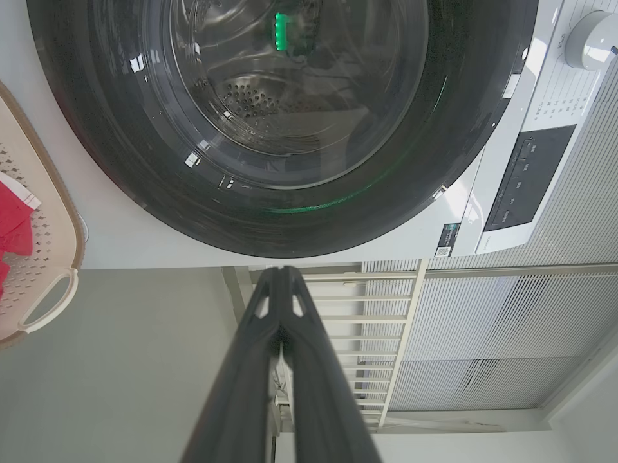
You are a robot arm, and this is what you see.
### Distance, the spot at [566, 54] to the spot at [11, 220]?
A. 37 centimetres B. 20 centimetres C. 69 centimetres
C

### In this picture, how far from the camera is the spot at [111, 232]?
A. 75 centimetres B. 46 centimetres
B

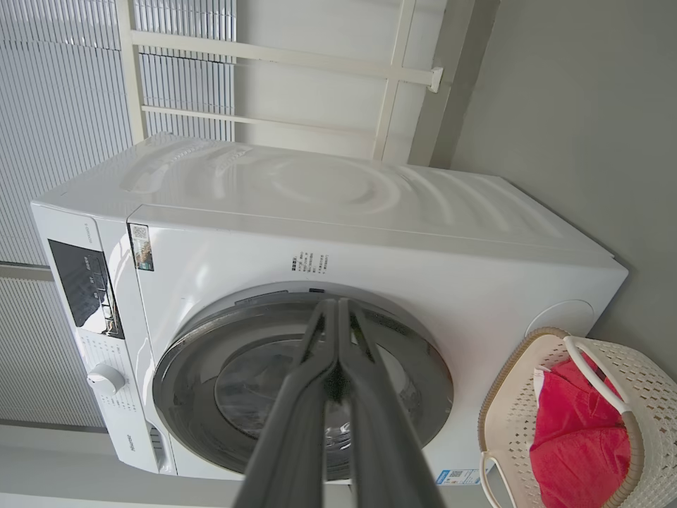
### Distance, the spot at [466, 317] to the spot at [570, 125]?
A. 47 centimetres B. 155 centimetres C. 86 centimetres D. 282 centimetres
A

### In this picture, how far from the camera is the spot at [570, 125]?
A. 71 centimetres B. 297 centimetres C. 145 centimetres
A

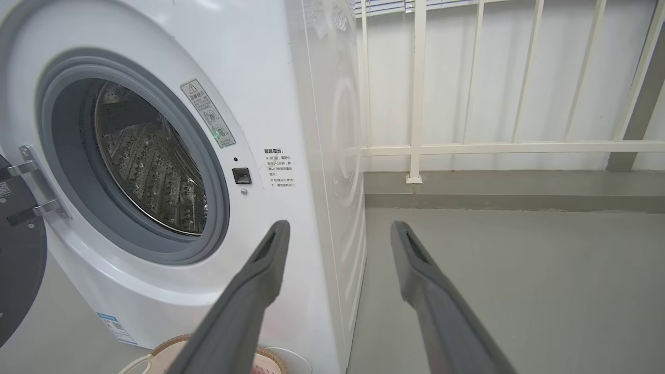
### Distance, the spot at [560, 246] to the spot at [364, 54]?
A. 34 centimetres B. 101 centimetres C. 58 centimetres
B

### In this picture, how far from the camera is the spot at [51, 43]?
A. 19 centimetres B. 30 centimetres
B

